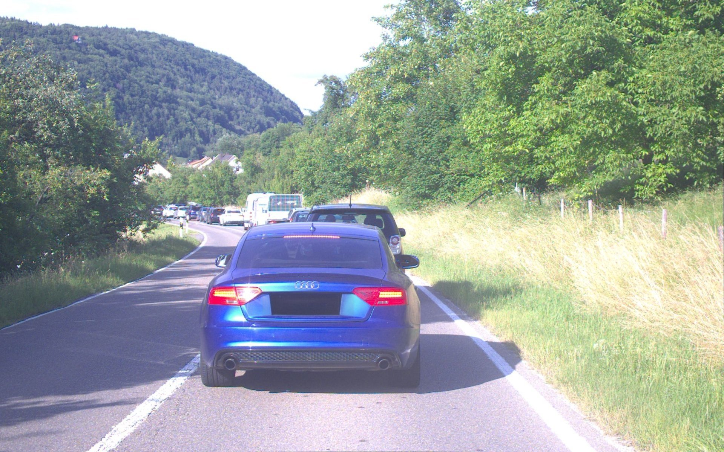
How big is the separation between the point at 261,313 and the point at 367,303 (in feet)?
2.65

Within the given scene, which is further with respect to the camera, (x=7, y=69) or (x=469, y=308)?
(x=7, y=69)

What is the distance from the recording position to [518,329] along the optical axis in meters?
15.5

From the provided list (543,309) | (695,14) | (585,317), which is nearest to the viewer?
(585,317)

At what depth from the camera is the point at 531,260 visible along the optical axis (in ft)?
85.1

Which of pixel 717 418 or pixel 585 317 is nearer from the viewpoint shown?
pixel 717 418

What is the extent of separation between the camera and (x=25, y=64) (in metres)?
35.7

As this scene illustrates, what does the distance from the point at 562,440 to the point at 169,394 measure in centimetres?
348

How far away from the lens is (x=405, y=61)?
68125 millimetres

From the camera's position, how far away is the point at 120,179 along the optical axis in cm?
3665

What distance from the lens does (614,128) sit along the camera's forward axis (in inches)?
1320

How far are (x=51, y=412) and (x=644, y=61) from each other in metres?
29.0

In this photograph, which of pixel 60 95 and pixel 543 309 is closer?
pixel 543 309

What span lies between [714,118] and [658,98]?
1.54m

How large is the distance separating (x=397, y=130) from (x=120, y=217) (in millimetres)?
31679

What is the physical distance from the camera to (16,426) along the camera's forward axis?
8852 millimetres

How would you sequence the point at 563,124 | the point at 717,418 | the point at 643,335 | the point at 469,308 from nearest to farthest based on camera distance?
the point at 717,418 < the point at 643,335 < the point at 469,308 < the point at 563,124

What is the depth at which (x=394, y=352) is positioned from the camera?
9.80 meters

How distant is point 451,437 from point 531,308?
9757 mm

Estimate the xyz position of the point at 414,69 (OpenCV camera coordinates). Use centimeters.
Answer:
(284, -787, 6737)

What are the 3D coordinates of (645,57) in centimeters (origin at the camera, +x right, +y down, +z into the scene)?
(756, -433, 3424)

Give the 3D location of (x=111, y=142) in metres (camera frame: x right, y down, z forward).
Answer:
(-7.07, -2.24, 36.88)

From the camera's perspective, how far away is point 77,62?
119ft
